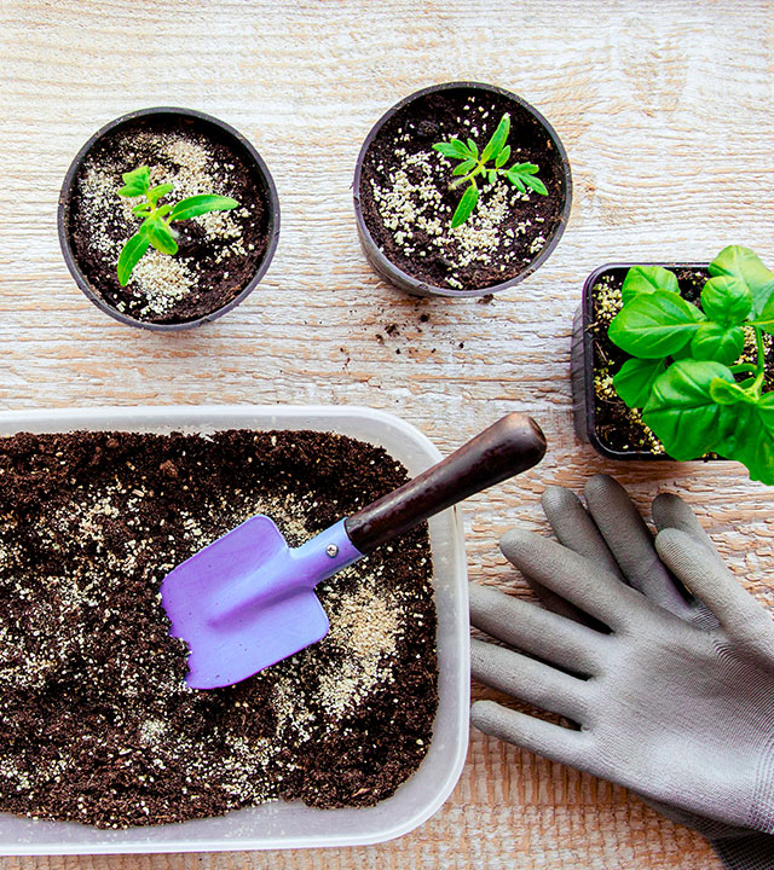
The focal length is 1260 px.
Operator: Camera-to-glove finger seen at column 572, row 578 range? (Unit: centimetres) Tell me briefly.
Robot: I'd estimate 61.9 centimetres.
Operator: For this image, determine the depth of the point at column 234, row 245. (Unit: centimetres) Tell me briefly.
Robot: Roughly 60.4 centimetres from the viewpoint.
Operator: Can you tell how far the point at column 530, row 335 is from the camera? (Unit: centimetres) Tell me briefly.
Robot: It's 64.8 centimetres away.
